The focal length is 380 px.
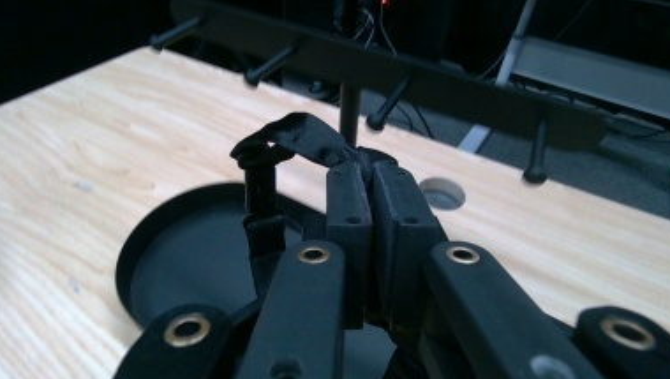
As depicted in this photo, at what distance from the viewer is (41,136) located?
1.482 feet

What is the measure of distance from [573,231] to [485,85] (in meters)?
0.264

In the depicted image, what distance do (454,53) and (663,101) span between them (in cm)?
92.5

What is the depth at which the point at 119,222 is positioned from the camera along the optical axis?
1.173 ft

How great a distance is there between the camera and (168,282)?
1.015 ft

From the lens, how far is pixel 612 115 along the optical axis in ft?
5.478

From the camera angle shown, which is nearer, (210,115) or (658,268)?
(658,268)

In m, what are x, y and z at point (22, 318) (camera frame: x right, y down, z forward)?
(-0.235, 0.097, 0.288)

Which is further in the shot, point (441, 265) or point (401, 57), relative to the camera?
point (401, 57)

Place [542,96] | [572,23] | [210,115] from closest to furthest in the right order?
1. [542,96]
2. [210,115]
3. [572,23]

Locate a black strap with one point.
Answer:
(291,136)

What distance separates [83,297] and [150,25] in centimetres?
128.0

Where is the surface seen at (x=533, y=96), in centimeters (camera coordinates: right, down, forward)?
(8.7, -4.1, 16.8)

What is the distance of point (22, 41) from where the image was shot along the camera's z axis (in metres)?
1.003

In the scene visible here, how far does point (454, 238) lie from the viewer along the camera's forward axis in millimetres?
354

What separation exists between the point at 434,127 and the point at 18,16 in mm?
1412

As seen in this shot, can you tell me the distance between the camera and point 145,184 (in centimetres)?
39.7

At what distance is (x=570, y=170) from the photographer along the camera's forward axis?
4.683ft
